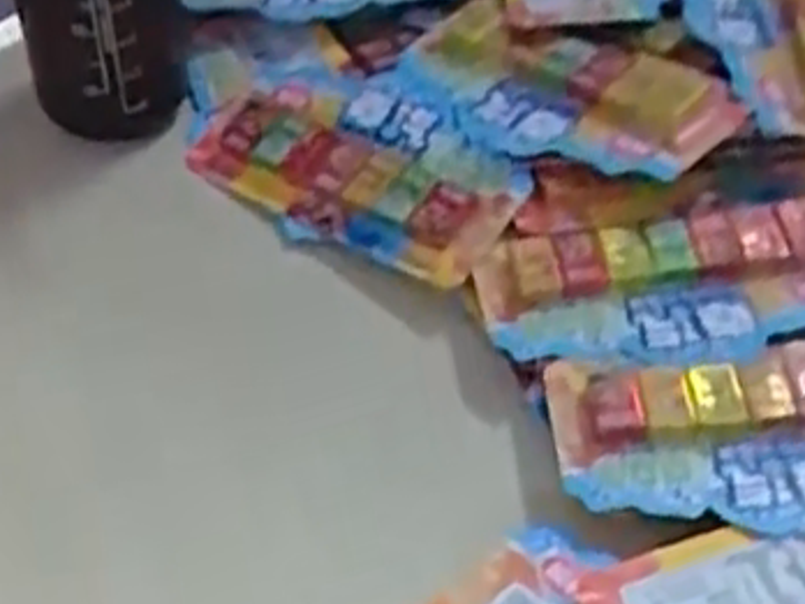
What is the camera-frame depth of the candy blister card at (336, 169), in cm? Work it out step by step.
Opposite edges: (227, 104), (478, 261)
Real size parallel to the image plane ≈ 12.0 cm
Size in pixels = sqrt((478 - 227)^2 + (261 - 104)^2) = 296 px
Focal length ≈ 1400 px
Depth = focal length * real size / size in pixels = 1400 * 12.0 / 296 = 56.8 cm
